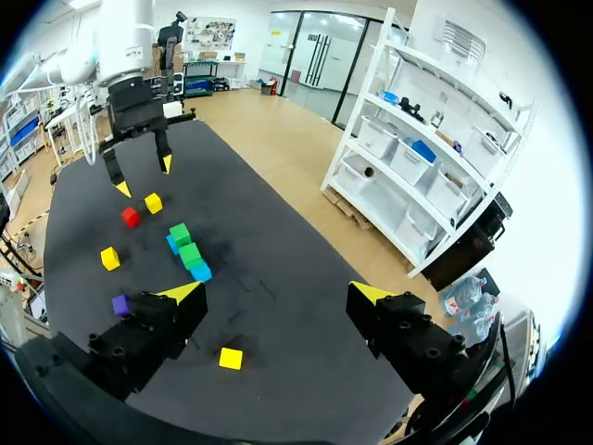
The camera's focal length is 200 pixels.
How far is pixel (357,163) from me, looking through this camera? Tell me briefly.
Around 1454 mm.
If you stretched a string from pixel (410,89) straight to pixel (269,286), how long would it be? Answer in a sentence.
My estimate is 1784 mm.
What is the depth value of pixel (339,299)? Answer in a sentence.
Its depth is about 349 mm.
